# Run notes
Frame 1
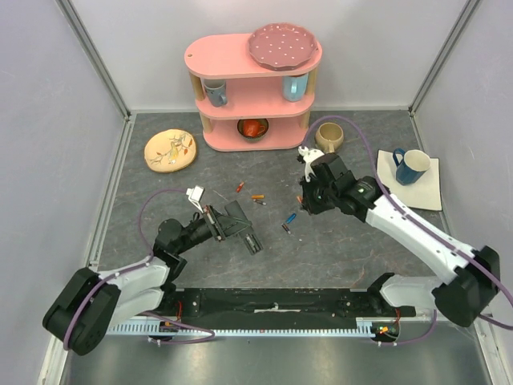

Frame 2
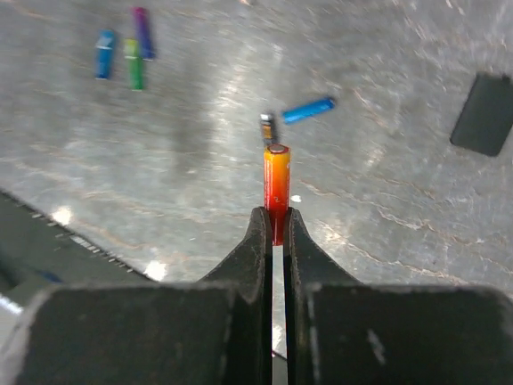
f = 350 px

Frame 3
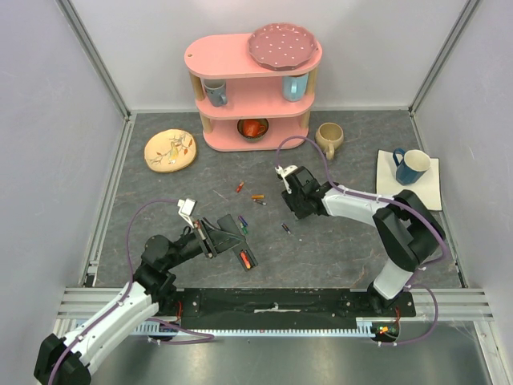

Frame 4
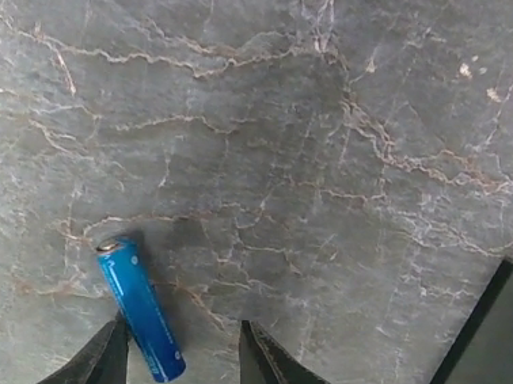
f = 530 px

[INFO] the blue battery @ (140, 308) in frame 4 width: 0.4 inches
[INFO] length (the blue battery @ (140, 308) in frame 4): 1.7 inches
